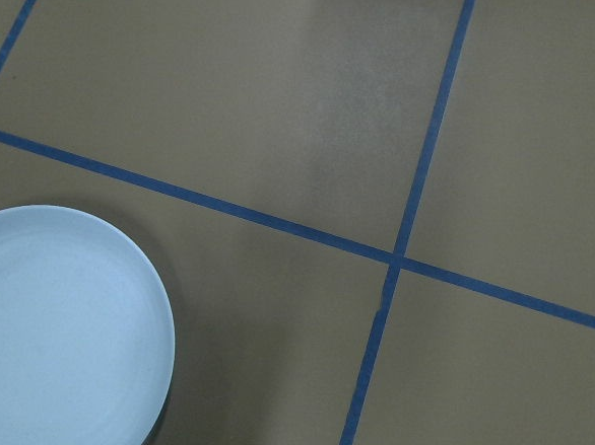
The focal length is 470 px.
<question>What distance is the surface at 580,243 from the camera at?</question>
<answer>roughly 412 millimetres</answer>
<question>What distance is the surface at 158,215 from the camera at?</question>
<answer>roughly 406 millimetres</answer>
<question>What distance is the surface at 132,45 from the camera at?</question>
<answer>roughly 440 millimetres</answer>
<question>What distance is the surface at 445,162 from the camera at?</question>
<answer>roughly 424 millimetres</answer>
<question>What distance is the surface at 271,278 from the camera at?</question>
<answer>roughly 397 millimetres</answer>
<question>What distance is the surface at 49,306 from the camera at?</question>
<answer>roughly 382 millimetres</answer>
